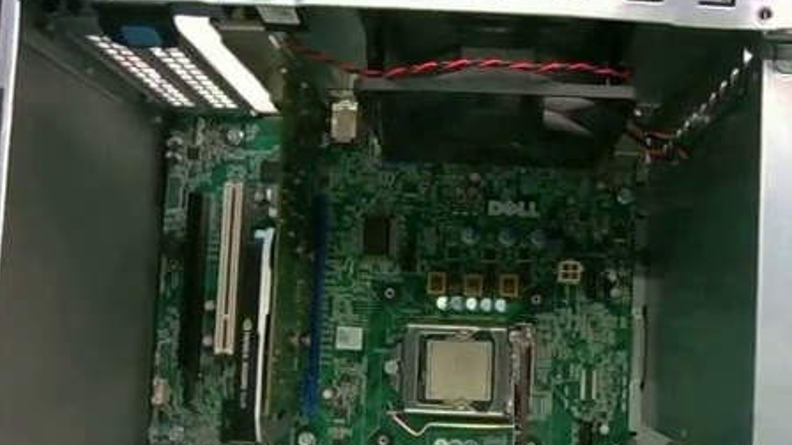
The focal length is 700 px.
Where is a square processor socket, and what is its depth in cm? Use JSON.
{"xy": [455, 366], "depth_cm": 35.2}
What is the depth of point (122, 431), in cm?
33.3
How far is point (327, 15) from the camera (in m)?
0.216
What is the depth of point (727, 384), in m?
0.242
